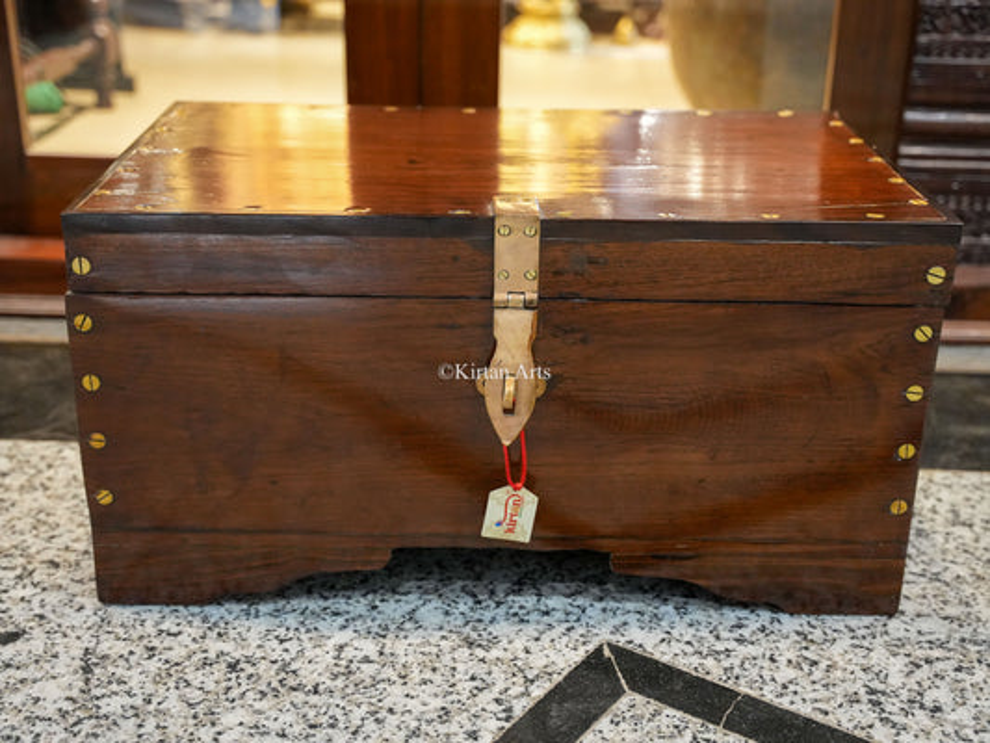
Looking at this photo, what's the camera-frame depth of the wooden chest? 41.7 inches
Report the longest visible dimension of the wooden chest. 19.2 inches
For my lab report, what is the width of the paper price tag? 1.2 inches
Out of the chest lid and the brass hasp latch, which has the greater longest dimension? The chest lid
